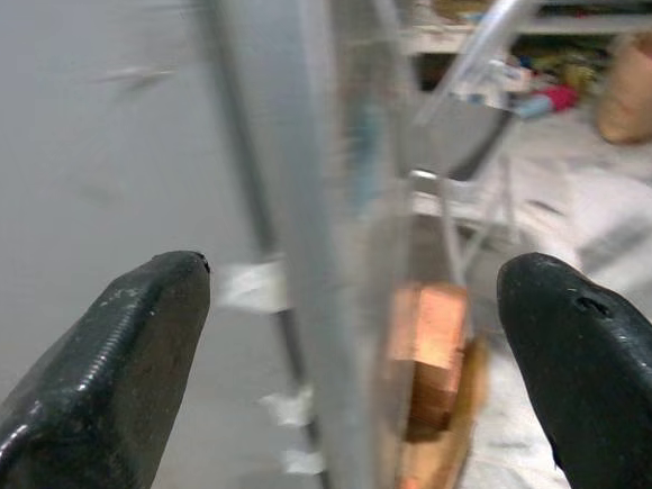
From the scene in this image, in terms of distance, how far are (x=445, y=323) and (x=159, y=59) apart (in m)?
0.713

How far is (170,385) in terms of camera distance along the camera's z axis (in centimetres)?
7.9

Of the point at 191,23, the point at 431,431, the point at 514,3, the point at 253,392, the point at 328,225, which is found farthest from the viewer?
the point at 431,431

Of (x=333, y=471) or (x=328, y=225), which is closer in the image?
(x=328, y=225)

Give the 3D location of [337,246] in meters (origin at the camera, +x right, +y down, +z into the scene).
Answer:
(0.006, 0.001, 0.246)

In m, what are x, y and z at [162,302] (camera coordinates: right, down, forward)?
(-0.027, 0.010, 0.074)

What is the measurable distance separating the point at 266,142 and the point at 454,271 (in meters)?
0.759

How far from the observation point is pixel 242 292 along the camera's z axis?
28.6cm

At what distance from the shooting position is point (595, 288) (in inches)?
3.10

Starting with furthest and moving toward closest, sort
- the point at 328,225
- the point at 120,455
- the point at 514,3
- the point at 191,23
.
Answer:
1. the point at 514,3
2. the point at 328,225
3. the point at 191,23
4. the point at 120,455

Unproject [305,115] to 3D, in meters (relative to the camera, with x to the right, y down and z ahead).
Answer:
(-0.009, -0.057, 0.202)

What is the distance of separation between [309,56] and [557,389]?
0.507ft

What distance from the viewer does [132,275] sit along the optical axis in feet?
0.256

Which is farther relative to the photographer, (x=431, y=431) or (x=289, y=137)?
(x=431, y=431)

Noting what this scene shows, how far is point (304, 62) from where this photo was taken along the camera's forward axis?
0.188 m

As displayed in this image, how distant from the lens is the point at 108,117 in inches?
8.91

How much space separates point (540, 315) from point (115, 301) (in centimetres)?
7.2

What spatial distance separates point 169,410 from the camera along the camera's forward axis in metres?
0.080

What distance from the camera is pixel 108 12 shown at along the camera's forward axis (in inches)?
7.48

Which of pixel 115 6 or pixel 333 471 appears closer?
pixel 115 6

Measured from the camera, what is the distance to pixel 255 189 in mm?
234

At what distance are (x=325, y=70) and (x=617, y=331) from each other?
155mm
